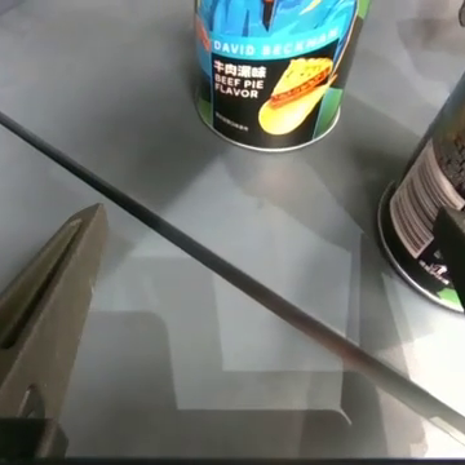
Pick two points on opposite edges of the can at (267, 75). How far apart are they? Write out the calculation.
True size ≈ 6.0 cm
Edges: (199, 75), (346, 75)
Size in pixels = 346 − 199 = 147 px
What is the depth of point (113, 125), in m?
0.20
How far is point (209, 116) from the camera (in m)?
0.19
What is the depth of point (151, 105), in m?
0.20
